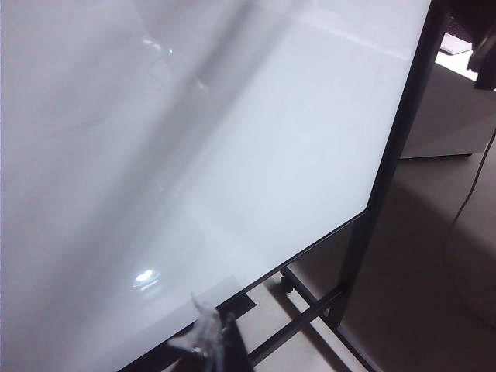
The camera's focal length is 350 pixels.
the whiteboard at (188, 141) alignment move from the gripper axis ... 0.059 m left; 0.050 m down
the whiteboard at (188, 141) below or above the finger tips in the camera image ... above
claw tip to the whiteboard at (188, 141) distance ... 0.273 m
